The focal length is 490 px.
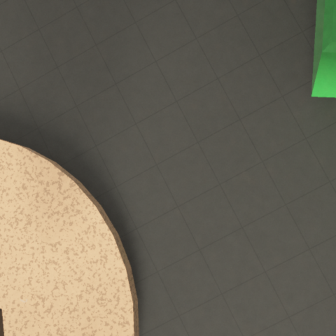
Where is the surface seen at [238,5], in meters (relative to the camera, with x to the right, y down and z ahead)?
(0.018, -0.042, 0.124)

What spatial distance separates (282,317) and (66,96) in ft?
0.260

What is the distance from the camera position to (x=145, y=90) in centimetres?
12.8

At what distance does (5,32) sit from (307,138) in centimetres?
8.7

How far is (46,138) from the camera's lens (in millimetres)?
133

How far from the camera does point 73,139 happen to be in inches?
5.18

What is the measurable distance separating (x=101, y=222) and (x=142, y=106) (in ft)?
0.102

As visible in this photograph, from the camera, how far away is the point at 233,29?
0.405ft

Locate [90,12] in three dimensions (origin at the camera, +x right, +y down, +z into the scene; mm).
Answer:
(-21, -42, 133)

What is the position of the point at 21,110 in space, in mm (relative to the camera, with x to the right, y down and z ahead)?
(-39, -15, 136)

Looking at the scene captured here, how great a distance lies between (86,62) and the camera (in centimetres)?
13.2

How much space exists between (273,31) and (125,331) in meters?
0.083

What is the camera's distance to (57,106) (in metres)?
0.133

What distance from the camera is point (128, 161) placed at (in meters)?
0.127

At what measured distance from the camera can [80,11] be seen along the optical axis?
134 millimetres

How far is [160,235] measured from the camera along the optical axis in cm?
12.4
